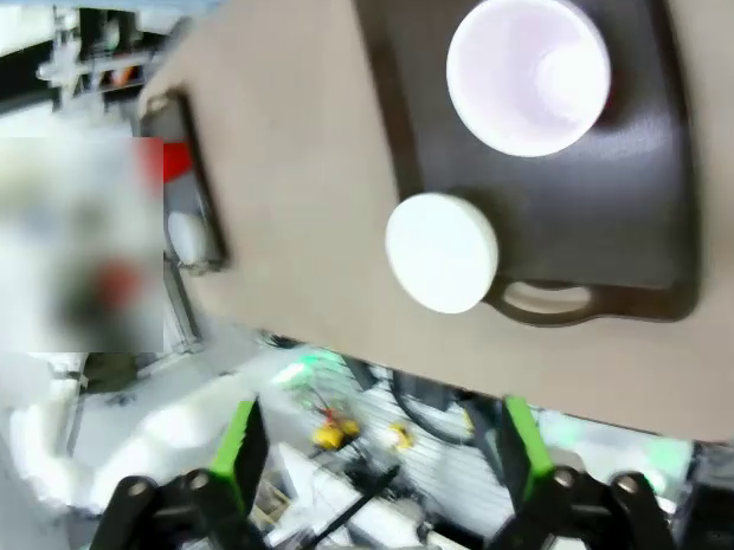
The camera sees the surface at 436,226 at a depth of 37.2 centimetres.
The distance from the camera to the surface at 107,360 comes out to 341.4 centimetres.
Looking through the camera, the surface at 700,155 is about 23.6 centimetres away.
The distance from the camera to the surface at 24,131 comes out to 258.7 centimetres.
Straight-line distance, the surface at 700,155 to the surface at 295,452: 125.4 centimetres.
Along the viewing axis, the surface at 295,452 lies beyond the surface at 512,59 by 97.0 centimetres.
